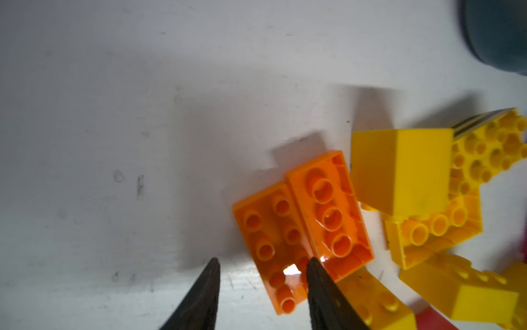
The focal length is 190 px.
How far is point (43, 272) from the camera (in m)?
0.087
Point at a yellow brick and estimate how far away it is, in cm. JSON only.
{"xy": [469, 294], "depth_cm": 10.2}
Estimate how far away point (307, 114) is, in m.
0.105
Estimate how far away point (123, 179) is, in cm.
9.0
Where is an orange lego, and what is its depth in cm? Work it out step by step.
Pixel: (319, 181)
Endpoints: (311, 160), (354, 271)
Size in the image = √((354 − 311)² + (271 − 160)²) = 119 px
Physical size ≈ 6.5 cm
Distance = focal length × physical size / size in the image = 190 × 6.5 / 119 = 10.4 cm
